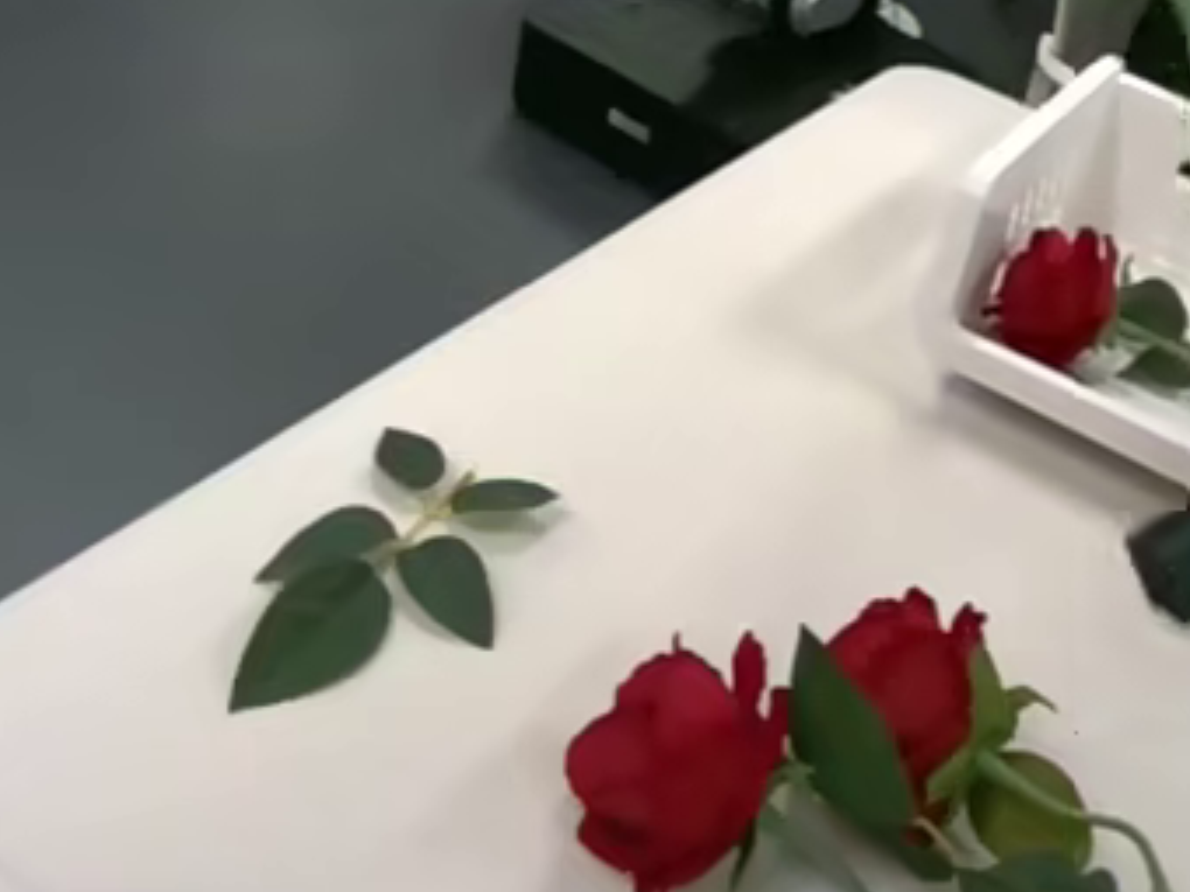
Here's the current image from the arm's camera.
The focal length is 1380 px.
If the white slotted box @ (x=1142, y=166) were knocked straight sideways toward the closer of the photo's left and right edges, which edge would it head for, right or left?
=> right
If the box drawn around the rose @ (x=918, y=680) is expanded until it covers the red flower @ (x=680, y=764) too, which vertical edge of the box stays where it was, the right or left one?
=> right
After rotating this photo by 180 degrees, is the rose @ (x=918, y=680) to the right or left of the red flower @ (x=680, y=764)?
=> left
